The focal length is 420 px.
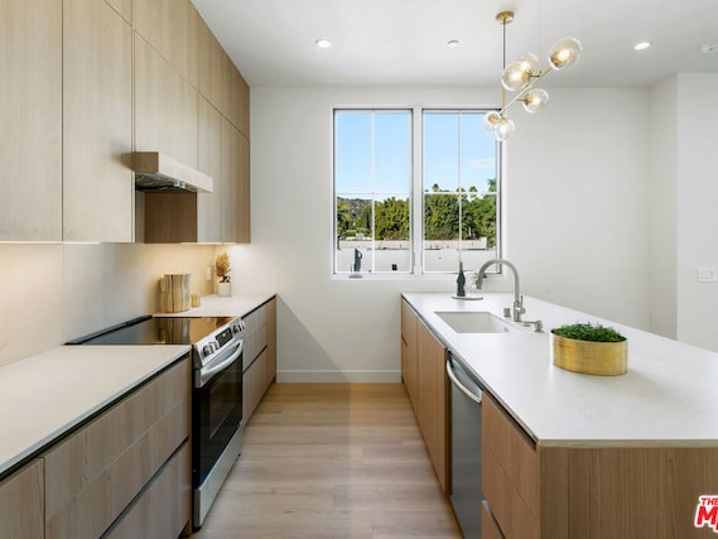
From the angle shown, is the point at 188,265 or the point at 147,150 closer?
the point at 147,150

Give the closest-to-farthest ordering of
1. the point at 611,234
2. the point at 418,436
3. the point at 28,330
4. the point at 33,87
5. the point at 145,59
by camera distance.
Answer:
the point at 33,87
the point at 28,330
the point at 145,59
the point at 418,436
the point at 611,234

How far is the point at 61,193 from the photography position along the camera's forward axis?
4.65ft

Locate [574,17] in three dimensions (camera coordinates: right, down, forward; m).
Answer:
(1.41, -1.65, 2.78)

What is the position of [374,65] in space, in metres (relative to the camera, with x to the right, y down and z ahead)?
(0.12, -1.68, 3.45)

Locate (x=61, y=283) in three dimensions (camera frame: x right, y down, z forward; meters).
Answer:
(-1.32, 0.06, 1.84)

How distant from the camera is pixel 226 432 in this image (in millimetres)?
2275

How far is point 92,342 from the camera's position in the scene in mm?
1875

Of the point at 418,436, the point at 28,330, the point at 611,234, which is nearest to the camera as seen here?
the point at 28,330

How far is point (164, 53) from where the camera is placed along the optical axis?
2.21 metres

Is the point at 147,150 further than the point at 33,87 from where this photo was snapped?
Yes

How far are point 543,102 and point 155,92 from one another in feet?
6.91

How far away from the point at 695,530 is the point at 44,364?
6.54 ft

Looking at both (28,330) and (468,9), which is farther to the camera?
(468,9)

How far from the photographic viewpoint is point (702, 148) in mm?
3637

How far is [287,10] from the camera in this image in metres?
2.67

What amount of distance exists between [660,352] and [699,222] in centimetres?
272

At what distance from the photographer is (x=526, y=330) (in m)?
2.20

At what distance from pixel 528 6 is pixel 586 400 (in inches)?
99.7

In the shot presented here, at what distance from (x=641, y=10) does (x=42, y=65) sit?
330 cm

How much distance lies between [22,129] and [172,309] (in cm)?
164

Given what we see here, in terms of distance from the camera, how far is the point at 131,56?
1.88 m

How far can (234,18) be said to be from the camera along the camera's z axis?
2.76m
